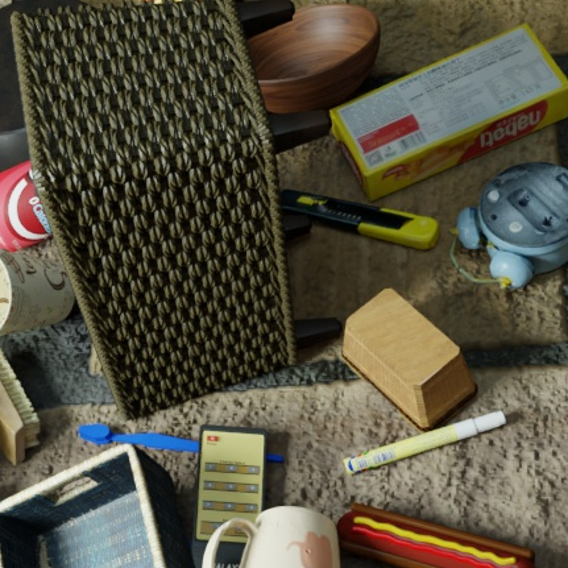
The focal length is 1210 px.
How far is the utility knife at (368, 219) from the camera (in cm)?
110.5
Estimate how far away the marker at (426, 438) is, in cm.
98.2
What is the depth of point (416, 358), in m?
0.966
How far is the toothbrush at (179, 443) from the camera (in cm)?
104.1
